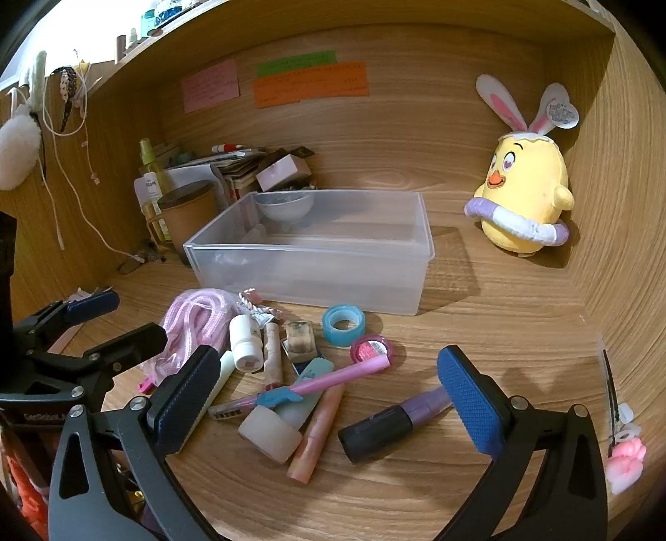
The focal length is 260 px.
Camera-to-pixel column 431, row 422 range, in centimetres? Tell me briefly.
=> Estimated at 15.5 cm.
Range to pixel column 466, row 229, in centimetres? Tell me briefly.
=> That's 37.5 cm.
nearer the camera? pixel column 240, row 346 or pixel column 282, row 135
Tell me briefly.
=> Closer: pixel column 240, row 346
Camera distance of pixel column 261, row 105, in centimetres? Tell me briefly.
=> Around 38.6 cm.
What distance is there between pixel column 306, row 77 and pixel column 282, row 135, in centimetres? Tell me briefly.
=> Looks like 11.9 cm.
